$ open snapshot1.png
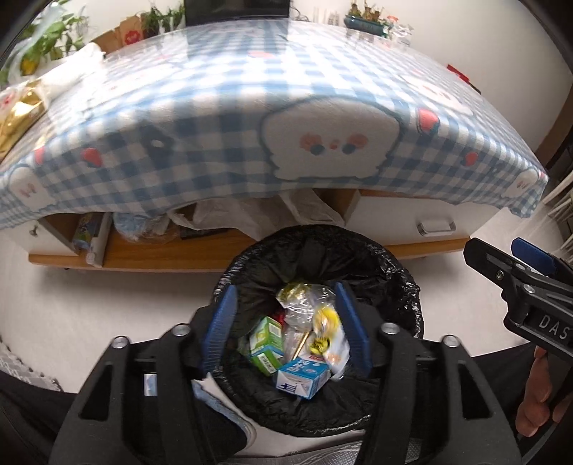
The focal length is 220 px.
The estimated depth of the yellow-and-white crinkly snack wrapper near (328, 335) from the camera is 37 cm.
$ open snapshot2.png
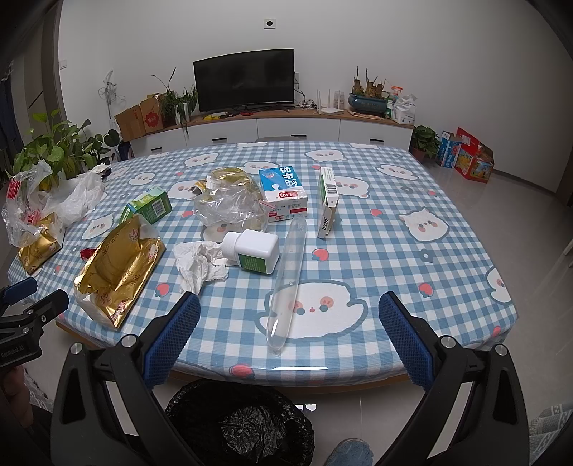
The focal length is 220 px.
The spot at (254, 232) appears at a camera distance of 28 cm.
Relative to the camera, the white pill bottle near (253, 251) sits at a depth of 26 cm.
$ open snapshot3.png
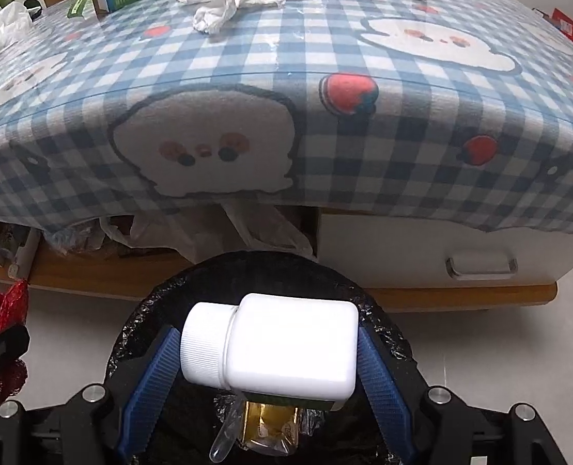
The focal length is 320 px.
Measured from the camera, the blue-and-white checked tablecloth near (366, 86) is 13 cm away.
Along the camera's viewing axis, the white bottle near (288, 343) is 11 cm out.
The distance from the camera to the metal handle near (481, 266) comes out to 32 cm.
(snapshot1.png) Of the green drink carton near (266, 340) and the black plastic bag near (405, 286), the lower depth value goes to the black plastic bag.
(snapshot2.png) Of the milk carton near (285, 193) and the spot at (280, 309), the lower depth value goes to the spot at (280, 309).
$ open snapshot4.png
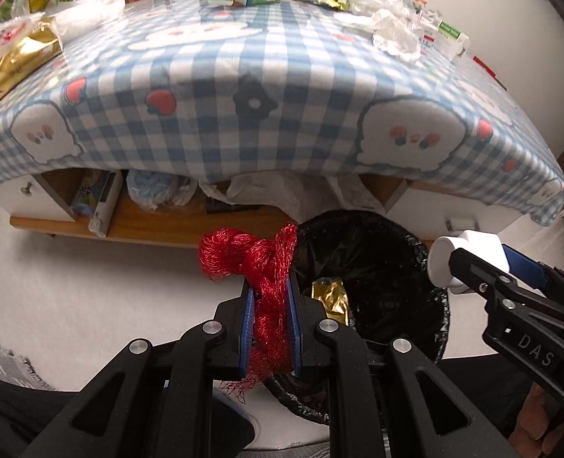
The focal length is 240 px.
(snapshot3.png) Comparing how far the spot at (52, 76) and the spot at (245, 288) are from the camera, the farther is the spot at (245, 288).
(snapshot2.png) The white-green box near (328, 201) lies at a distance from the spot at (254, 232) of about 11 cm.
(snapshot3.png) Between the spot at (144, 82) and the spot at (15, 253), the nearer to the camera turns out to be the spot at (144, 82).
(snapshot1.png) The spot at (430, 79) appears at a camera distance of 20 cm.
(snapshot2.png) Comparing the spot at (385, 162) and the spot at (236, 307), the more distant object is the spot at (385, 162).
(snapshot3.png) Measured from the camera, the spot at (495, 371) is 47 cm away.
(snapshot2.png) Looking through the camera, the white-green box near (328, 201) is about 30 cm away.
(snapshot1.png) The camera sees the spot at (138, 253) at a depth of 37 cm.
